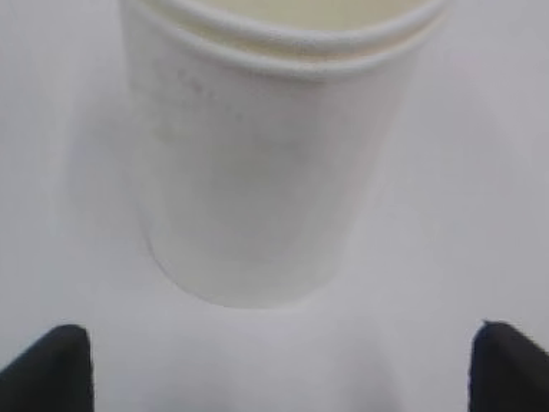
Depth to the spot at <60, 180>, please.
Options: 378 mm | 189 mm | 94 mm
189 mm

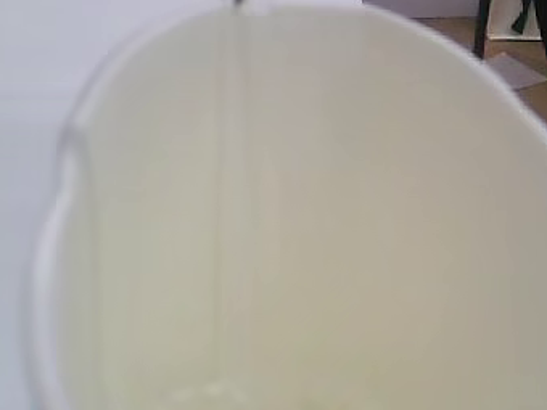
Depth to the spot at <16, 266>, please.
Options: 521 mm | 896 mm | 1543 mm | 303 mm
303 mm

